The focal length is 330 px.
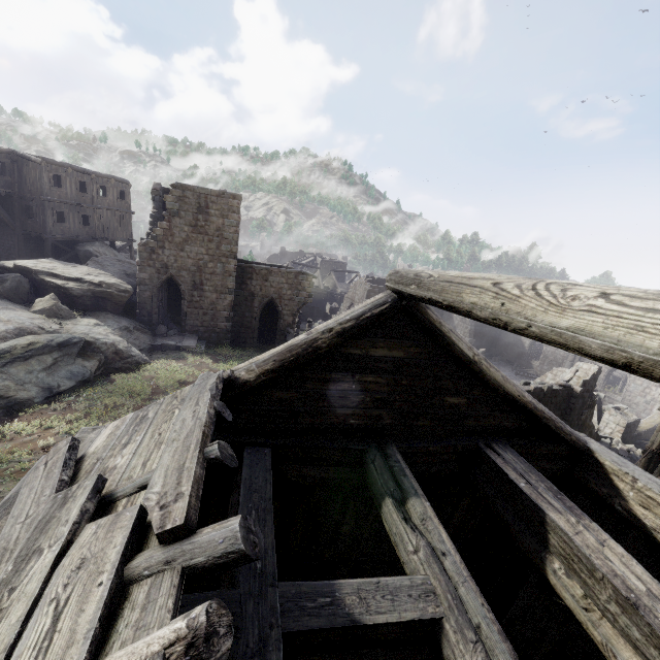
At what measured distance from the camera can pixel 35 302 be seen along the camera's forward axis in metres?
17.7

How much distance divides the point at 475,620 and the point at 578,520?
92.0 inches

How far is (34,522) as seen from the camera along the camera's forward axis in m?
2.87

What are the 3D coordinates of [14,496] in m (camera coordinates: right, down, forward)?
(-3.43, 1.81, 3.59)

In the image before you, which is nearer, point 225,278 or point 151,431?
point 151,431

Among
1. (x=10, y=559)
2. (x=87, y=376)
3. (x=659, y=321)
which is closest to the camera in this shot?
(x=659, y=321)

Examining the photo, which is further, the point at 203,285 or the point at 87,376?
the point at 203,285

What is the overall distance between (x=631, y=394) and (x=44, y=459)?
39222 mm

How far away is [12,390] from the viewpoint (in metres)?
11.6

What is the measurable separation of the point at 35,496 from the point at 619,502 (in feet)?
27.5

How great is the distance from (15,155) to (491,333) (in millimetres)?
49528

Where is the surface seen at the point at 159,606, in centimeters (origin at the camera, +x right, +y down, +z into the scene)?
(-98, 159, 190)

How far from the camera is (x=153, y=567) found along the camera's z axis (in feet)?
6.92

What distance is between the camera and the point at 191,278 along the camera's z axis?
872 inches

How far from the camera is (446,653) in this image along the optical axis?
9.50 ft

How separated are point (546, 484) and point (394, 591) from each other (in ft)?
10.5

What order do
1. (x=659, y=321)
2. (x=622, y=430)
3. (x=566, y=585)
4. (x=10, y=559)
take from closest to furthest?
(x=659, y=321), (x=10, y=559), (x=566, y=585), (x=622, y=430)

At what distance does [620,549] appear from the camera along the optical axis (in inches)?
159

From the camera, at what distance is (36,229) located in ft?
85.1

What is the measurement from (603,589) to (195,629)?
4.43 meters

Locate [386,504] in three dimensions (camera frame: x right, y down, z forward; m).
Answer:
(0.74, 2.29, 4.33)

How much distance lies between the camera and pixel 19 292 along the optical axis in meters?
18.4

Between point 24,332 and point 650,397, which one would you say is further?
point 650,397
